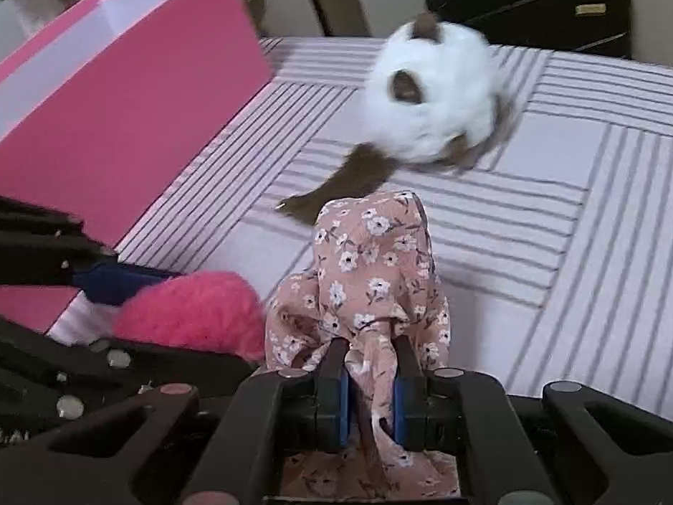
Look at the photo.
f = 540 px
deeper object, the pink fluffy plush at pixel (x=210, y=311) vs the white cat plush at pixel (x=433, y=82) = white cat plush
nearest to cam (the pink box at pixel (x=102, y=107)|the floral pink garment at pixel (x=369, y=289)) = floral pink garment
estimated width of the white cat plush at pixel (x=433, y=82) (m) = 0.071
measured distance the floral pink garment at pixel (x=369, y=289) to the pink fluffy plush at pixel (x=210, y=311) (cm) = 6.4
